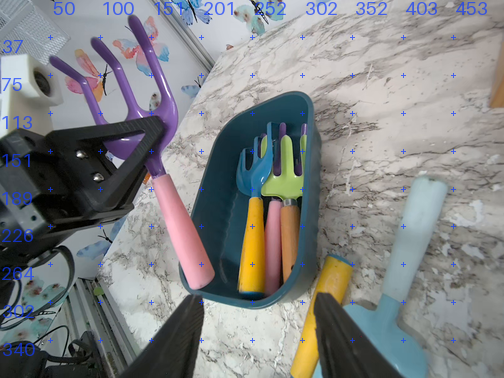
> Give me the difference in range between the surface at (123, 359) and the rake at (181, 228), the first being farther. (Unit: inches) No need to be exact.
About 7 inches.
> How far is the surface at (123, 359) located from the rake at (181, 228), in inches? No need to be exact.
About 13 inches.
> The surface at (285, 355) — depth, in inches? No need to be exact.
About 8 inches.
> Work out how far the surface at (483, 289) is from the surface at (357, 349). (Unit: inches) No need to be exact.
About 6 inches.
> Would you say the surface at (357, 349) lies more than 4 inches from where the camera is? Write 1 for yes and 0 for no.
0
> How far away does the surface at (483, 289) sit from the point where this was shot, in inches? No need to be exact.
About 6 inches.
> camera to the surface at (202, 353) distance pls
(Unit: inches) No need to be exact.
About 10 inches.
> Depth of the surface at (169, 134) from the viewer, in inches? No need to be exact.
About 7 inches.
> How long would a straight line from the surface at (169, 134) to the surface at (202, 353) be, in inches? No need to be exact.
About 10 inches.
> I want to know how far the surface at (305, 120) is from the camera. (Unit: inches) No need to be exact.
About 11 inches.
